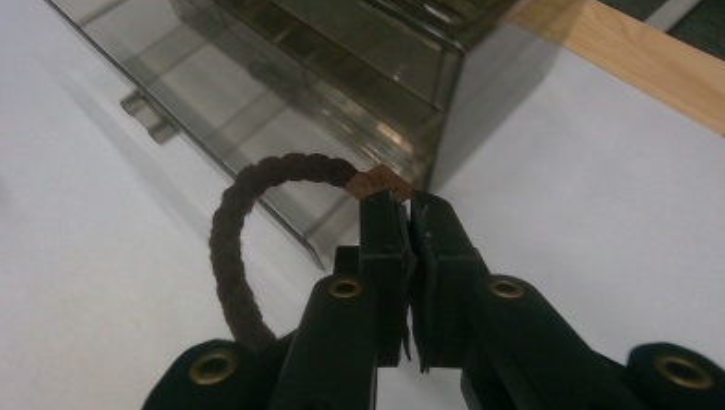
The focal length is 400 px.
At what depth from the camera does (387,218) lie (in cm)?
9.0

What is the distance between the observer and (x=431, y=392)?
0.18 meters

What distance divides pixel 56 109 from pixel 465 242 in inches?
11.37

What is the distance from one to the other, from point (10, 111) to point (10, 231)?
3.62 inches

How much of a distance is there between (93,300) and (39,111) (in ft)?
0.47

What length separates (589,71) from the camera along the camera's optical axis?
27.1 cm

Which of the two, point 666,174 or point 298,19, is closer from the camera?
point 298,19

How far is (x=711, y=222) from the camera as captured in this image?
8.57 inches

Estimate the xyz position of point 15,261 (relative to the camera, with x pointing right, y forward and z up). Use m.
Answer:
(-0.182, 0.209, -0.030)

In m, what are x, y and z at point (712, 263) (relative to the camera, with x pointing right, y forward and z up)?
(0.181, 0.206, -0.030)

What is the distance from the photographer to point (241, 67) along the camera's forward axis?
27.3 centimetres

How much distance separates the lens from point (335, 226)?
159 millimetres

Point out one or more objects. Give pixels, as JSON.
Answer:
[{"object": "dark hair tie", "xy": [233, 233]}]

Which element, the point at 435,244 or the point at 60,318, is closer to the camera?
the point at 435,244

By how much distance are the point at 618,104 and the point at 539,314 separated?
0.25 m

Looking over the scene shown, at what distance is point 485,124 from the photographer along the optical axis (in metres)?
0.22

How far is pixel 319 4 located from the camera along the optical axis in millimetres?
175

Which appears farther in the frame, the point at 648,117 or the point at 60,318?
the point at 648,117
